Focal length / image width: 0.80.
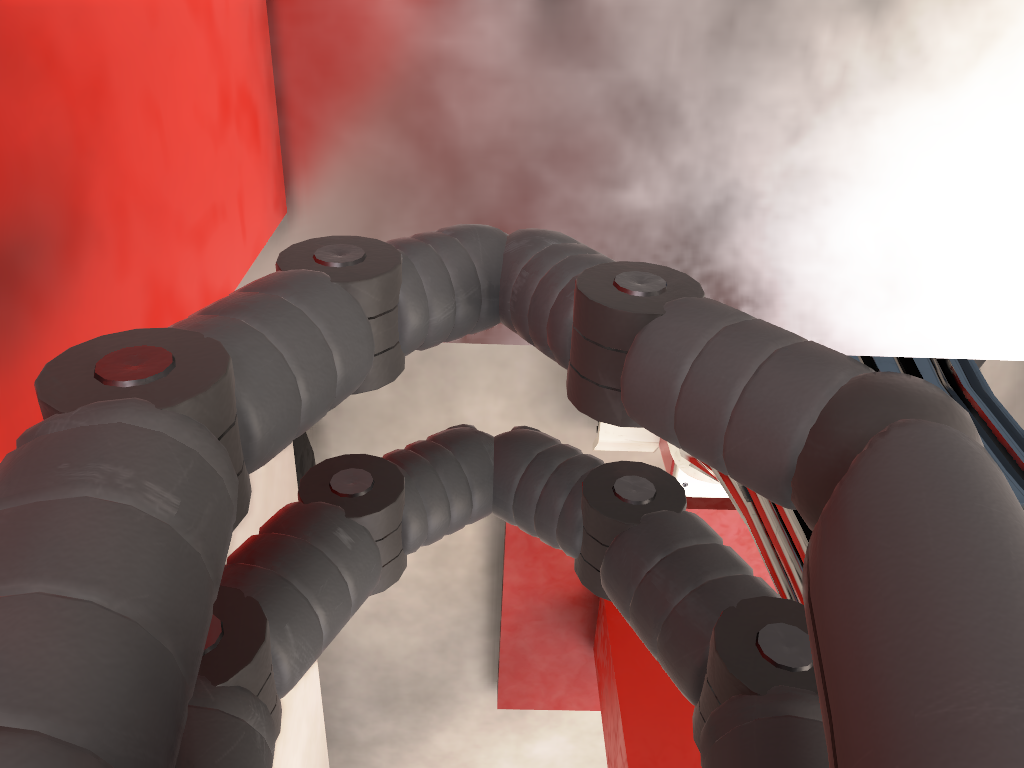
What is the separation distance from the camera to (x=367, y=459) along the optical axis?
0.432 feet

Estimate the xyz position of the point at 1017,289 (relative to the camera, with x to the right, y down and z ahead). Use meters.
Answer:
(0.227, -0.043, 0.374)

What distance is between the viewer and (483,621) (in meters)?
1.74

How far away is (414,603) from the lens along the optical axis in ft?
5.60

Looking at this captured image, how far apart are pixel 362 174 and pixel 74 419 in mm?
288

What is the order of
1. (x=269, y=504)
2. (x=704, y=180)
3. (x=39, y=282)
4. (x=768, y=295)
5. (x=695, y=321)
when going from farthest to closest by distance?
1. (x=269, y=504)
2. (x=768, y=295)
3. (x=704, y=180)
4. (x=39, y=282)
5. (x=695, y=321)

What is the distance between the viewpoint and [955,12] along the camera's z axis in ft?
1.03

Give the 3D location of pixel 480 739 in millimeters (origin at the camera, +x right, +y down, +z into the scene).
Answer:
(-73, 826, 1930)

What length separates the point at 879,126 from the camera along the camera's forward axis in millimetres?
336

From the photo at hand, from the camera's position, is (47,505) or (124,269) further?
(124,269)

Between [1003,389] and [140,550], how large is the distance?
1.66m

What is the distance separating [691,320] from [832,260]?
30.0 cm

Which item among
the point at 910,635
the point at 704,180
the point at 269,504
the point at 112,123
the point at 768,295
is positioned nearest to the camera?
the point at 910,635

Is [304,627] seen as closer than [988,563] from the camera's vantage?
No

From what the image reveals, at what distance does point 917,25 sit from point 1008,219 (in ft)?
0.32

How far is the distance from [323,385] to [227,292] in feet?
0.65

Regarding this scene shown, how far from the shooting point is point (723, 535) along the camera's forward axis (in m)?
1.54

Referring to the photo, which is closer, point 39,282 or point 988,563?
point 988,563

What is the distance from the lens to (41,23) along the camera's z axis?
15.8 centimetres

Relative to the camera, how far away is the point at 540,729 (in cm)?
191.4

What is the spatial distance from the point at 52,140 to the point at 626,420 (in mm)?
131

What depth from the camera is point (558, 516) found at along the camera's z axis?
0.13m

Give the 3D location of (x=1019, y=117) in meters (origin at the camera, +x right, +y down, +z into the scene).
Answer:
(0.205, -0.107, 0.335)
